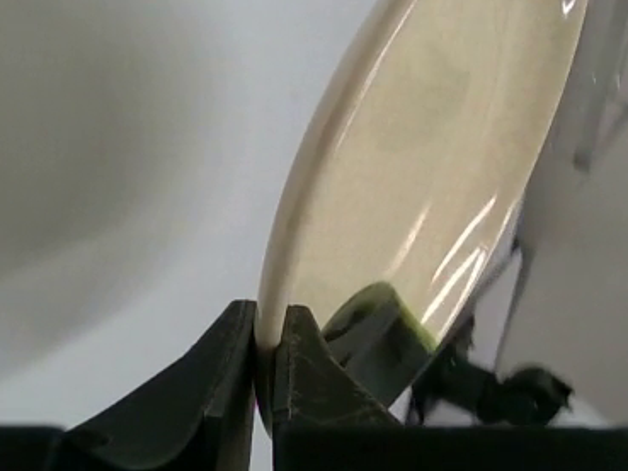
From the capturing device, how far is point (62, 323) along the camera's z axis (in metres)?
0.272

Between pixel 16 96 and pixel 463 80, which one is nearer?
pixel 463 80

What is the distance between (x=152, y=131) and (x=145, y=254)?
0.057 metres

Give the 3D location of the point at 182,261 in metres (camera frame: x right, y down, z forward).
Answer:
(-0.065, 0.013, 0.328)

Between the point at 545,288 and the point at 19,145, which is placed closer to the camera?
the point at 19,145

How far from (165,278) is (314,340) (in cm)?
21.6

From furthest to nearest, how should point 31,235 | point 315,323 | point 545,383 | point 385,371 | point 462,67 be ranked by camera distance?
point 545,383
point 31,235
point 385,371
point 462,67
point 315,323

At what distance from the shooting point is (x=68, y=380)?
0.285 m

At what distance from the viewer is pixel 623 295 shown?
1010mm

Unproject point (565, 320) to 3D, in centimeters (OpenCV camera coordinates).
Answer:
(40.4, 13.7, 108.1)

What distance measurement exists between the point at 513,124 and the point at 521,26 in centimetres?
3.3

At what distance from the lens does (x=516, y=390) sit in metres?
0.763

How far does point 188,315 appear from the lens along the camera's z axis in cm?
34.6

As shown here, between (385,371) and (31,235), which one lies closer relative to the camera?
(385,371)

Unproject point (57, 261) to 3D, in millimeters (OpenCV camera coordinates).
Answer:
(-101, 10, 259)

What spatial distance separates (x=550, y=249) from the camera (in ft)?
3.455

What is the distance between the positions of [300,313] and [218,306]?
0.241m

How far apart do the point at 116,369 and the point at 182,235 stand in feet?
0.232

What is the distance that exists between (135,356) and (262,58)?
159 mm

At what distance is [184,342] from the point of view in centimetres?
35.1

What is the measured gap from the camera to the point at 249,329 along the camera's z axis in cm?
12.6

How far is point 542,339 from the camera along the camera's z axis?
1.117m

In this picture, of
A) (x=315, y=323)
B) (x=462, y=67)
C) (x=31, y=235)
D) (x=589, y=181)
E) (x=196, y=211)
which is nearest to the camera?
(x=315, y=323)
